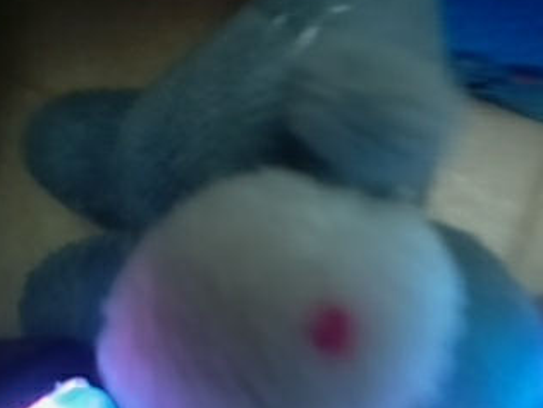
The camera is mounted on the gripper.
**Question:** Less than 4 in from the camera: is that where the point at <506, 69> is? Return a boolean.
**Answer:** true

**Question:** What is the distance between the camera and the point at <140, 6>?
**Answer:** about 3.7 in

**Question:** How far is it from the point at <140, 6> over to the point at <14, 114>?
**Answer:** about 1.1 in

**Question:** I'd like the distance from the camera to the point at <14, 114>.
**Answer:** about 3.7 in

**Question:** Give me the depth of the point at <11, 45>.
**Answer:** about 3.8 in

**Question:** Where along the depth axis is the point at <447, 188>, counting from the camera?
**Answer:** about 3.3 in

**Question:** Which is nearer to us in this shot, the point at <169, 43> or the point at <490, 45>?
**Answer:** the point at <490, 45>

